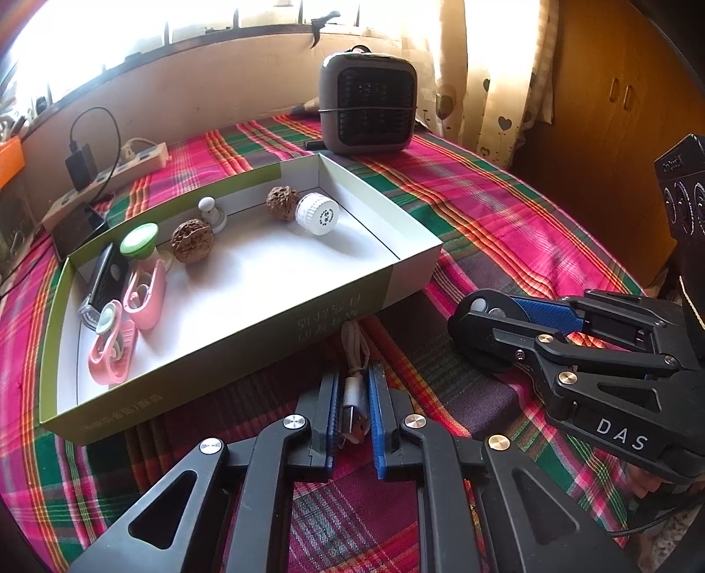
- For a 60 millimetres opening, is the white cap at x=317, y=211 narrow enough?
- yes
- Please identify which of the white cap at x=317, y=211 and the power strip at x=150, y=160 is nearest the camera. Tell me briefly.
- the white cap
